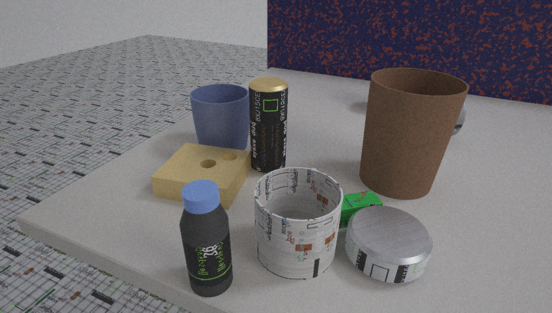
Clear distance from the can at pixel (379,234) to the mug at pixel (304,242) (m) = 0.011
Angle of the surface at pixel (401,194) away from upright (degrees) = 3
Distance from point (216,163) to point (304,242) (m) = 0.197
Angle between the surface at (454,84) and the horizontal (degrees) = 88
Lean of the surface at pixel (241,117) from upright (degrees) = 2
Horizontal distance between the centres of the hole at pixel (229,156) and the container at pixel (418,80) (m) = 0.241
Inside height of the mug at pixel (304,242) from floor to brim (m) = 0.071
